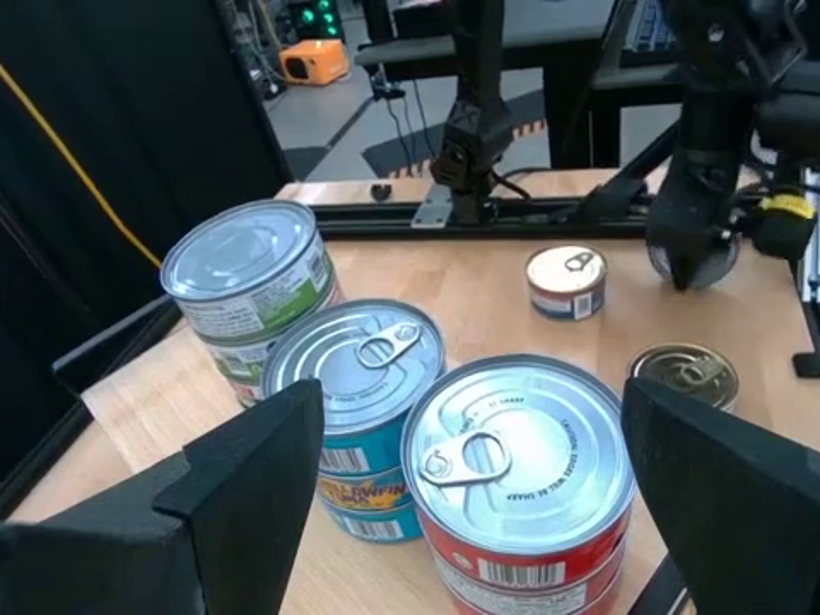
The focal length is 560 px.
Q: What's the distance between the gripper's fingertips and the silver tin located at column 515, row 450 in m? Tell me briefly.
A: 0.104 m.
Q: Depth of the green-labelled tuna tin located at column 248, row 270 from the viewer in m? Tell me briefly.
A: About 0.274 m from the camera.
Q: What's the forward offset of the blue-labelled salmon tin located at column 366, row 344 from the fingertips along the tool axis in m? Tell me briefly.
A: 0.148 m from the fingertips.
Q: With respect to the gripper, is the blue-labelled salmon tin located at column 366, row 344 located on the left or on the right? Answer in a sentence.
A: Pretty sure it's left.
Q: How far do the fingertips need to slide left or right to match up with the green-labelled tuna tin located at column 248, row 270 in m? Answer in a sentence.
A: My estimate is 0.093 m to the left.
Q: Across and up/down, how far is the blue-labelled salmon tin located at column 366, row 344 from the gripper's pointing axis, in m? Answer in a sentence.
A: Shift 0.034 m to the left and 0.049 m down.
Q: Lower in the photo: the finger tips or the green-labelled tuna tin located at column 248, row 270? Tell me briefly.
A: The finger tips are lower in the photo.
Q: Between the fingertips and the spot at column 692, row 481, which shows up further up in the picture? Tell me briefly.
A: In the picture, the fingertips appear further up.
